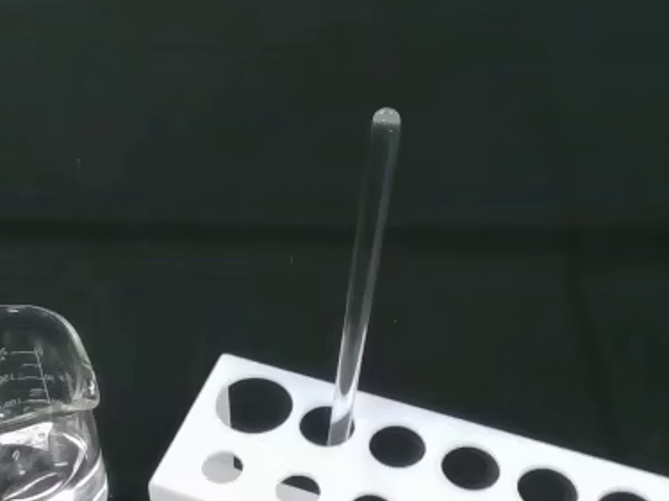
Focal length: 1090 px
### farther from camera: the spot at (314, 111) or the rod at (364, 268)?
the spot at (314, 111)

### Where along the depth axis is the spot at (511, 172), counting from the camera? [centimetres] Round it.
approximately 68 cm

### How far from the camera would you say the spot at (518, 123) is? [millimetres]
approximately 717 mm

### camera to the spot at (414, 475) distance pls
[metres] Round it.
approximately 0.41 m

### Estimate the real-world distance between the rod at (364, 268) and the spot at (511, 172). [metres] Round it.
approximately 0.35 m

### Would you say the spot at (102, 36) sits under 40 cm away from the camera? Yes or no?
no

